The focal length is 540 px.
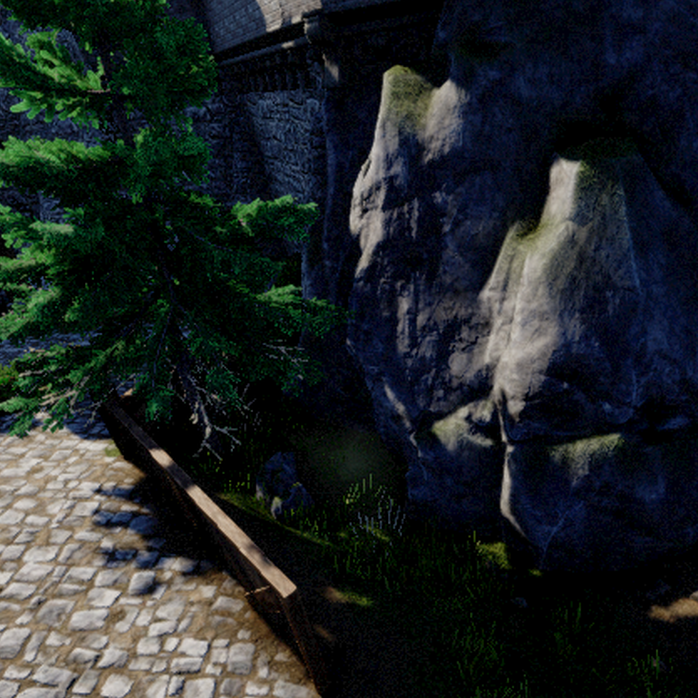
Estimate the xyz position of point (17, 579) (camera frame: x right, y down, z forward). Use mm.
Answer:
(-4500, 3220, 7769)

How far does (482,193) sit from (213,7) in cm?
1382

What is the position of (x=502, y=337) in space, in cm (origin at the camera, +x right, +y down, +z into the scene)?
(263, -18, 878)

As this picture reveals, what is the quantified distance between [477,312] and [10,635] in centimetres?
801

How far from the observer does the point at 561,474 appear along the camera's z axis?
8078 mm

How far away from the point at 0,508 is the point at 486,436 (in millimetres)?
7947

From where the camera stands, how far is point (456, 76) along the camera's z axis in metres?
9.15

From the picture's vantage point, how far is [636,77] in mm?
8425

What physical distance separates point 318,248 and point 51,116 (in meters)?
6.55

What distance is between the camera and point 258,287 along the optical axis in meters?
12.5

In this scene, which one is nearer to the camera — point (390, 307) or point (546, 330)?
point (546, 330)

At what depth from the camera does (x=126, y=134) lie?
897 centimetres

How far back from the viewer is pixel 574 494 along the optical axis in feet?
26.1

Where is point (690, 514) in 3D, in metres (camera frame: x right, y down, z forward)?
(5.41, 2.62, 7.71)

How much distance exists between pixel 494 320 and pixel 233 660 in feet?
20.6

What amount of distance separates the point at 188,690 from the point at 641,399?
7153 millimetres

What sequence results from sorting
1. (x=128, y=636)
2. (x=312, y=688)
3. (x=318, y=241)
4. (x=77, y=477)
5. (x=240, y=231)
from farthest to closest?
(x=318, y=241), (x=77, y=477), (x=240, y=231), (x=128, y=636), (x=312, y=688)

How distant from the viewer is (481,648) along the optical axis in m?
6.84

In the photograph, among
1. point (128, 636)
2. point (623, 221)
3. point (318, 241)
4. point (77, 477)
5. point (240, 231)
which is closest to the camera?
point (128, 636)

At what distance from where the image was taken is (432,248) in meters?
9.45

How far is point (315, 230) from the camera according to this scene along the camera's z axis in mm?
14431

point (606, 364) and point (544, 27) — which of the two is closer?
point (606, 364)

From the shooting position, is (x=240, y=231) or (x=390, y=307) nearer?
(x=240, y=231)
